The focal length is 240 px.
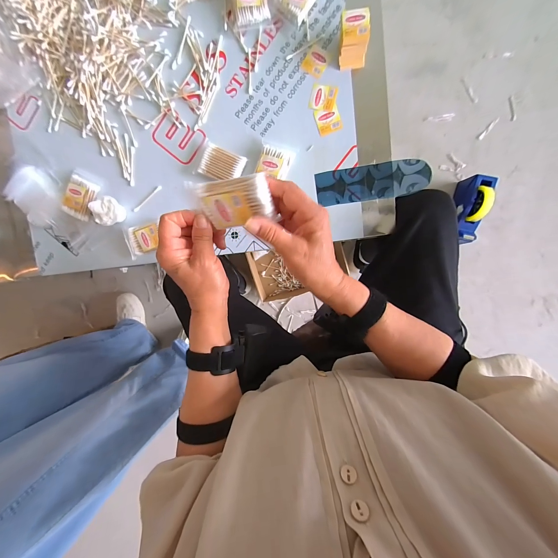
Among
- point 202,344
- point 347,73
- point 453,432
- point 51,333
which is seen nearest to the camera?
point 453,432

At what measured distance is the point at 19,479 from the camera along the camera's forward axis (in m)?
0.375

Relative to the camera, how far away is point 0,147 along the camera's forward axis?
1.674ft

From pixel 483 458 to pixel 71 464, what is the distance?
60.0 cm

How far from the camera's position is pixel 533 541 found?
12.8 cm

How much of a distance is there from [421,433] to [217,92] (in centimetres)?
56.4

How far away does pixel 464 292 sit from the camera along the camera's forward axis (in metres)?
0.893

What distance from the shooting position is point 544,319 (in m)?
0.804

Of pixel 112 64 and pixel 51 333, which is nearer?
pixel 112 64

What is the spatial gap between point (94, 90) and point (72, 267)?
340 millimetres

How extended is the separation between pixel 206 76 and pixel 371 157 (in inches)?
12.83

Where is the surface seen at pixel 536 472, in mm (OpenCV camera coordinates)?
(158, 118, 148)

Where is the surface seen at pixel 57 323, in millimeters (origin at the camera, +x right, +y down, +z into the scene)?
(-991, 199, 1080)

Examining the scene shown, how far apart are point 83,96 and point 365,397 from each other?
2.175ft

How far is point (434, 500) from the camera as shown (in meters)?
0.147

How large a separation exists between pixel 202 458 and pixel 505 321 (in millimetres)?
1040

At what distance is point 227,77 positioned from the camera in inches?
16.94

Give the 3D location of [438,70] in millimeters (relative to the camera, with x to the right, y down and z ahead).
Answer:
(497, -647, 751)

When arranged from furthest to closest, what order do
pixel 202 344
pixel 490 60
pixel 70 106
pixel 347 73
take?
pixel 490 60
pixel 70 106
pixel 347 73
pixel 202 344

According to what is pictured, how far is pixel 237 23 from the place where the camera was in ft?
1.350

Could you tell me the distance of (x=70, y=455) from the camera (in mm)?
429

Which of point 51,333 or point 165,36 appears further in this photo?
point 51,333

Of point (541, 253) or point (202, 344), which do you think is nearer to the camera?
point (202, 344)
